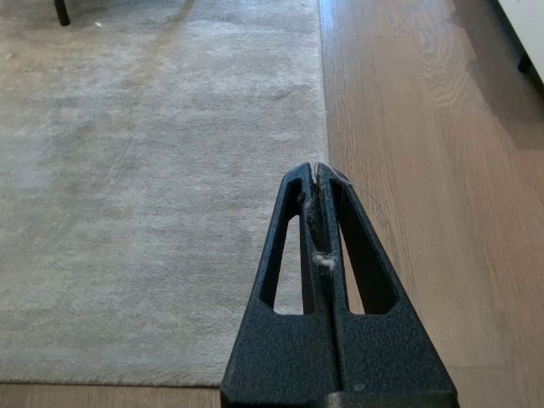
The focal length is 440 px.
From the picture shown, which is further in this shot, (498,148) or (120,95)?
(120,95)

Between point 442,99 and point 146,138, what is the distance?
730 mm

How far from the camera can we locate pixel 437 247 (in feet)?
2.752

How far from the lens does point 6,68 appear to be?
1175mm

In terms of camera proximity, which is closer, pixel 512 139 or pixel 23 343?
pixel 23 343

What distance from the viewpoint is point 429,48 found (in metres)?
1.221

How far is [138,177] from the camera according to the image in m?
0.944

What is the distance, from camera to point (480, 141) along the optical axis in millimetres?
1002

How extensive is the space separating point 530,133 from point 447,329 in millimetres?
560

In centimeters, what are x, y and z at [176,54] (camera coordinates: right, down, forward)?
(-26.3, -40.9, 120.2)

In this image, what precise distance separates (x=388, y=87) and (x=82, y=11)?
952 mm

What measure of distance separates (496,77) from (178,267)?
3.105 ft

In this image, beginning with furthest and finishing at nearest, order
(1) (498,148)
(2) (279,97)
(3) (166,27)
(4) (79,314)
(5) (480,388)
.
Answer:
(3) (166,27), (2) (279,97), (1) (498,148), (4) (79,314), (5) (480,388)

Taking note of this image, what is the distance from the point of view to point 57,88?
1123 millimetres

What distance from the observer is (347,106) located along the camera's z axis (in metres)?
1.077

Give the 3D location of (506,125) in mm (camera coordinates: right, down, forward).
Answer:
(558, -188, 1035)

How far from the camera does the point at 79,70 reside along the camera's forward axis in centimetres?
116.8
